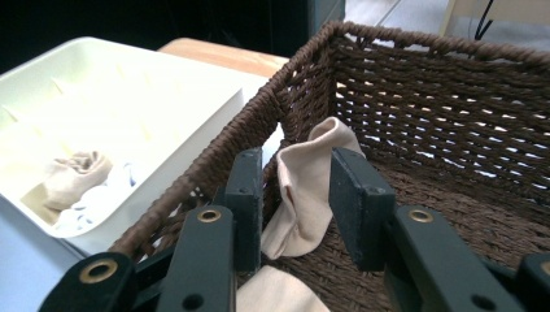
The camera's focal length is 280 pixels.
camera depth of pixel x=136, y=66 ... 14 inches.
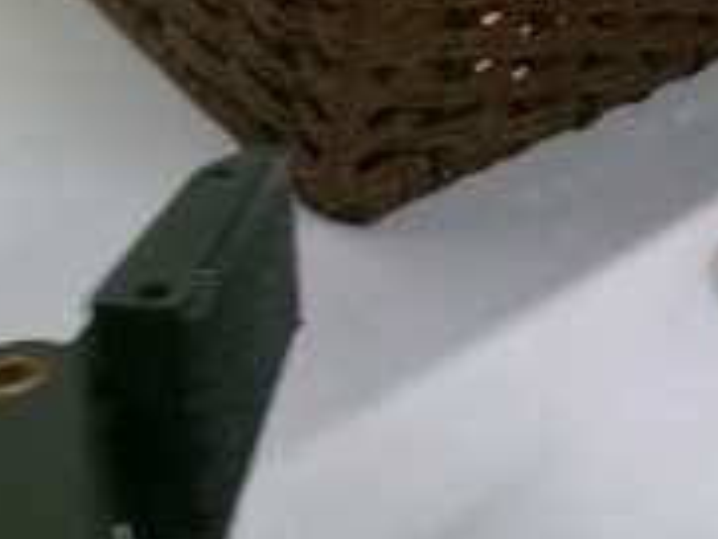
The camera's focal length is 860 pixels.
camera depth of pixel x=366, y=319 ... 7 inches.
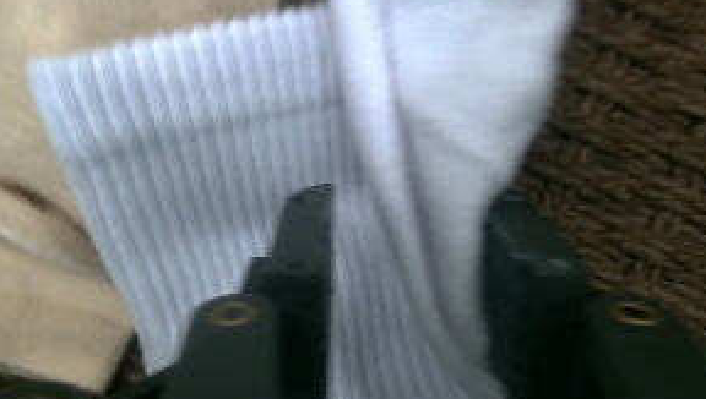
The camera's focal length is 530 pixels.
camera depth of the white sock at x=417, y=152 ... 4 inches.
